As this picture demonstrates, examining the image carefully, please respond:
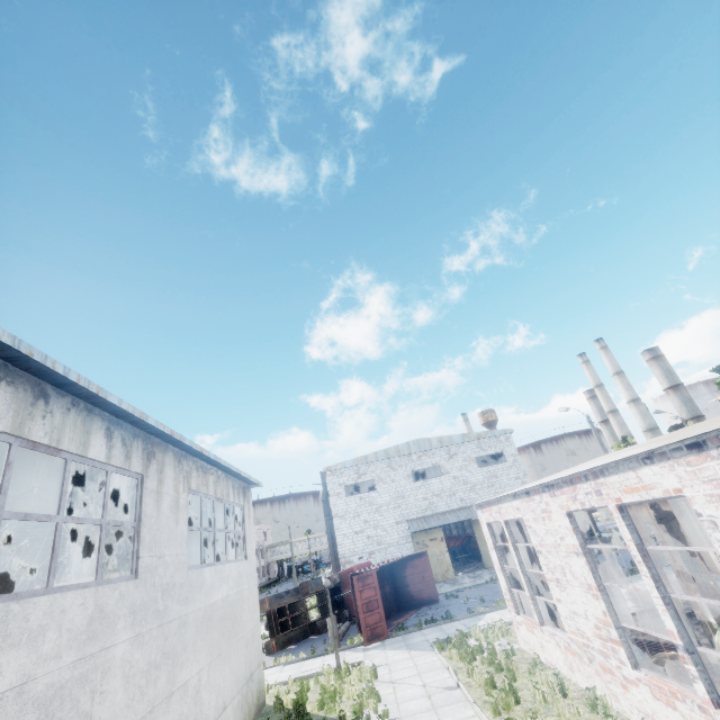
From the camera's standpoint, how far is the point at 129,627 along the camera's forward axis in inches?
268

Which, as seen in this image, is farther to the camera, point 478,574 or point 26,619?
point 478,574

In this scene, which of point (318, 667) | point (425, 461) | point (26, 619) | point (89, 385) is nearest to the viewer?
point (26, 619)

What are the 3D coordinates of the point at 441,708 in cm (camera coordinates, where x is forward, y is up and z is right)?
(1032, -998, 234)

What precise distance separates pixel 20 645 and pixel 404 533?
100ft

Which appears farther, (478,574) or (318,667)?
(478,574)

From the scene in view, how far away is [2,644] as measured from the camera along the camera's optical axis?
4.45 meters

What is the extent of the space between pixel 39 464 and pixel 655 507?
652 inches

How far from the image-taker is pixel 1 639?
4.45 meters

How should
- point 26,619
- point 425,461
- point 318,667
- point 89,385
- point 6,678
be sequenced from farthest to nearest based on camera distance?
1. point 425,461
2. point 318,667
3. point 89,385
4. point 26,619
5. point 6,678

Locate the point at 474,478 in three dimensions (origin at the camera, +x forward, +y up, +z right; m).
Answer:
(33.84, -11.16, 10.73)

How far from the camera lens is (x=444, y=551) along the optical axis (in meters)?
30.0

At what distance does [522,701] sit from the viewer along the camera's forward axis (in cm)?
970

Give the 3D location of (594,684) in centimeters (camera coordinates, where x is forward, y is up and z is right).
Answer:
(909, -820, 593)

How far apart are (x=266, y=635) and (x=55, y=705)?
83.6 feet

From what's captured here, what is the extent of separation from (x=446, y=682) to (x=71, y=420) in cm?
1364

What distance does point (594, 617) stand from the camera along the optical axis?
858 centimetres

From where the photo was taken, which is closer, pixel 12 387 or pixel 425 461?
pixel 12 387

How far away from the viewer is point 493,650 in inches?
513

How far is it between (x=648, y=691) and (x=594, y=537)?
3464 cm

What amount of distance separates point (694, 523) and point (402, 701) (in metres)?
14.3

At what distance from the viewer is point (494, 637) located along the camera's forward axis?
555 inches

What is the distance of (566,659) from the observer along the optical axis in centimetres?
1025
